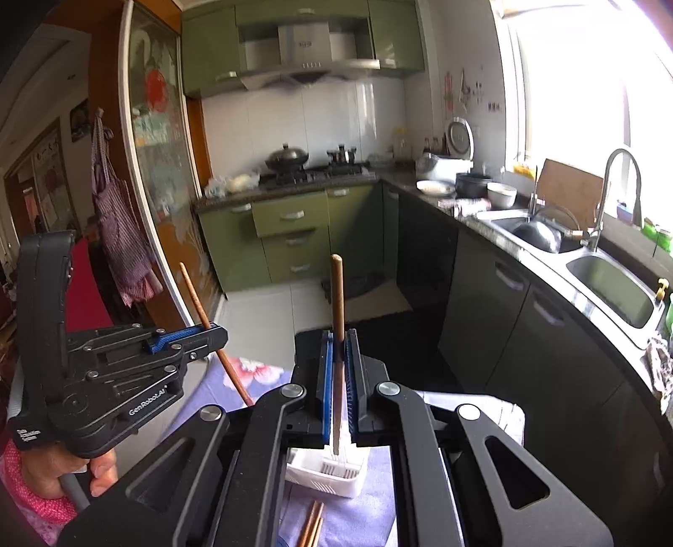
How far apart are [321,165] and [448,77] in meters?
1.271

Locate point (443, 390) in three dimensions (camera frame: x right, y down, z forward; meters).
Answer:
(0.541, 0.557, 1.118)

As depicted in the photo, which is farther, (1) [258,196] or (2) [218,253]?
(2) [218,253]

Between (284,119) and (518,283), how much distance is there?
1.988 meters

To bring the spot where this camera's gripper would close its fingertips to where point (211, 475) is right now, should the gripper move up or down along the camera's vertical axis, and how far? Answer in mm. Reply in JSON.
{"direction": "down", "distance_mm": 17}

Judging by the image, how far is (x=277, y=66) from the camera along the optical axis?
1227 mm

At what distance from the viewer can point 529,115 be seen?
92.5 cm

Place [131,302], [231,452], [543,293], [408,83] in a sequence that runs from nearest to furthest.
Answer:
1. [231,452]
2. [543,293]
3. [131,302]
4. [408,83]

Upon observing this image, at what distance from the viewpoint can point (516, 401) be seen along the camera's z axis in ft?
2.134

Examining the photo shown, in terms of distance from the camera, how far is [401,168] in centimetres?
185.3

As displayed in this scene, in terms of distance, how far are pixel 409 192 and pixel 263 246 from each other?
104.2cm

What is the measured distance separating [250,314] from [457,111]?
2074 millimetres

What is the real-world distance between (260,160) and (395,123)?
1221mm

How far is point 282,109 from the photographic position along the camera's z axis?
5.729ft

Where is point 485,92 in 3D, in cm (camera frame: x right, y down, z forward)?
(89.8, -110.0, 104.4)

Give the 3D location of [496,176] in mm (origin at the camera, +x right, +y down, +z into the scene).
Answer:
(814, -511, 1048)

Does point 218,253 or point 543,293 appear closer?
point 543,293

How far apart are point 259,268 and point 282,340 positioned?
0.585 meters

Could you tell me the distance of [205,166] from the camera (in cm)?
177.8

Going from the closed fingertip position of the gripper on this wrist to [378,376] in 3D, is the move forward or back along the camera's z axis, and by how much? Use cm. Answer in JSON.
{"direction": "back", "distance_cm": 3.8}

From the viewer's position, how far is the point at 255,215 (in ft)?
5.035

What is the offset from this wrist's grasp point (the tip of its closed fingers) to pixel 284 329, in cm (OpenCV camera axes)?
(-32.8, 30.4, 153.0)

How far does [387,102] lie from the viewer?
184.6 cm

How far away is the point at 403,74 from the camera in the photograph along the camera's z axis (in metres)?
1.568

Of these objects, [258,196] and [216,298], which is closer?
[258,196]

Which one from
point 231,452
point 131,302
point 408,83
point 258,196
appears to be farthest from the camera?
point 408,83

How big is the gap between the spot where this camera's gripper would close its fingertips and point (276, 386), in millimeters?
398
